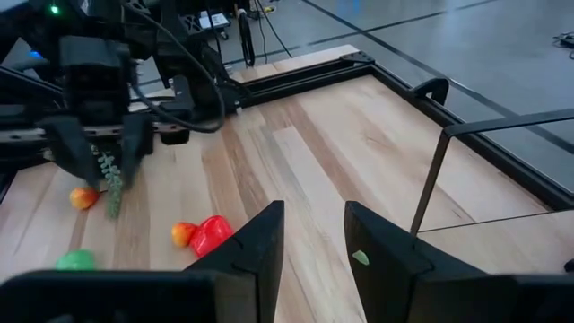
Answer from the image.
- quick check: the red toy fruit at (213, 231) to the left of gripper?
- yes
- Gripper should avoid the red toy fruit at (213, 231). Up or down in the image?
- up
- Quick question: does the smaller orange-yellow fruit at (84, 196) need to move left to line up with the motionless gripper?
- no
